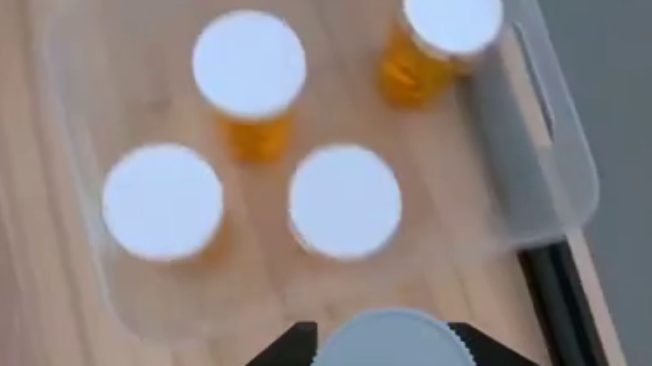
Q: Depth reading at the white round cap seen at (x=344, y=192)? No need to be exact.
A: 0.22 metres
Q: Give me the width of the white round cap seen at (x=344, y=192), please. No need to be exact.
A: 0.04 metres
